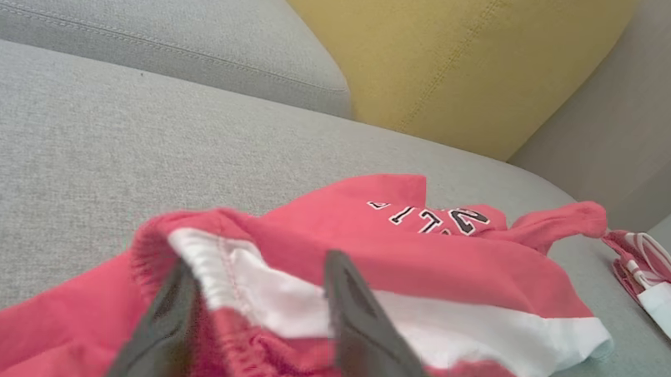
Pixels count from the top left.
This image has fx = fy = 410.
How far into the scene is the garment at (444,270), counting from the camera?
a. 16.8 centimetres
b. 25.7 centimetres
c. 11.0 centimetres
a.
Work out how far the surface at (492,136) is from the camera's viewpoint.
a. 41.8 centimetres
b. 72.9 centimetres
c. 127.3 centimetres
b.
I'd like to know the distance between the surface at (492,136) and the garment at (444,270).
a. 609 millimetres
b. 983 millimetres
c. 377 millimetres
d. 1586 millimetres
a.
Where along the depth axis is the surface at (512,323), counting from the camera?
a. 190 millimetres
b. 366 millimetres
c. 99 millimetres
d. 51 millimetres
a.
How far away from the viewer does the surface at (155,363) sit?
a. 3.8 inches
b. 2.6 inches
b.
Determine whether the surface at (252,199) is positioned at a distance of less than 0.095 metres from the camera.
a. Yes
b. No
b.
